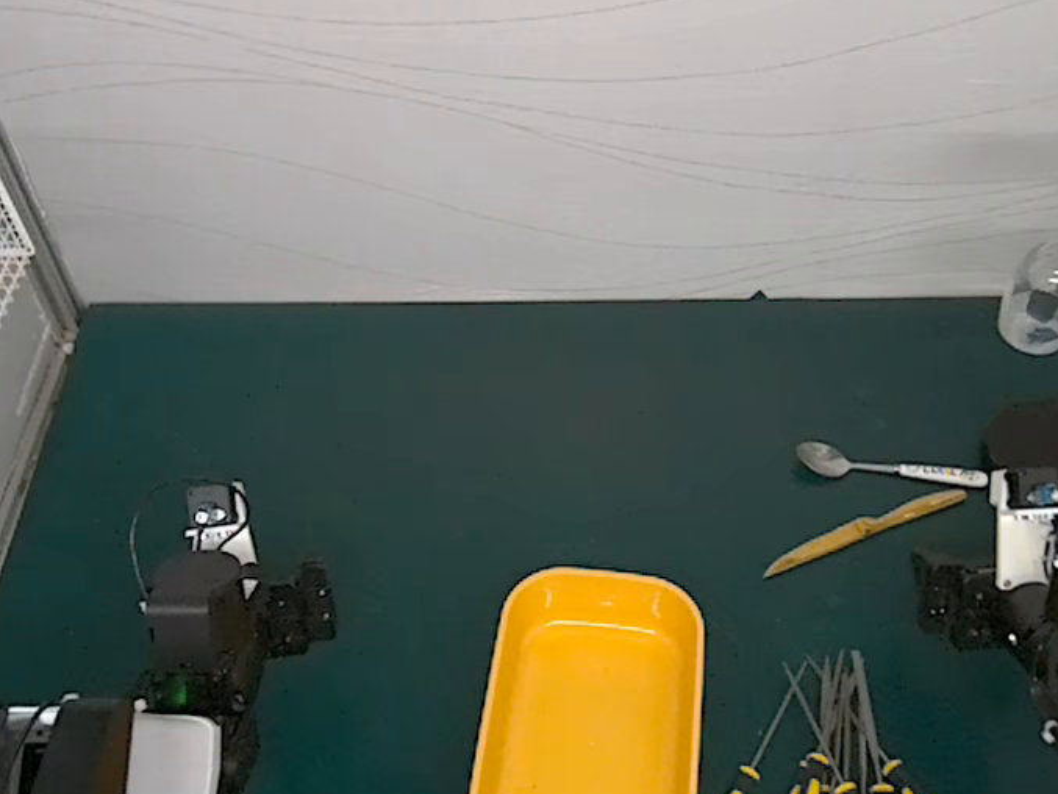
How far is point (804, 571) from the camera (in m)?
1.03
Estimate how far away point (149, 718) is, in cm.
63.9
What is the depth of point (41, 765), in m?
0.53
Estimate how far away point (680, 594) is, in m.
0.94
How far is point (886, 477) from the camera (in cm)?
110.6
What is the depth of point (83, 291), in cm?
124.8
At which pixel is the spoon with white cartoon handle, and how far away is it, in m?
(810, 455), 1.095 m
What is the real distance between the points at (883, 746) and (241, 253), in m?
0.80
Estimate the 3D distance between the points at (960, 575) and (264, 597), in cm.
53.2
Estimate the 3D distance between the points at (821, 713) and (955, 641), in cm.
12.4
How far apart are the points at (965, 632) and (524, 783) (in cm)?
36.5
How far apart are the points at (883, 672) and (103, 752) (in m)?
0.66
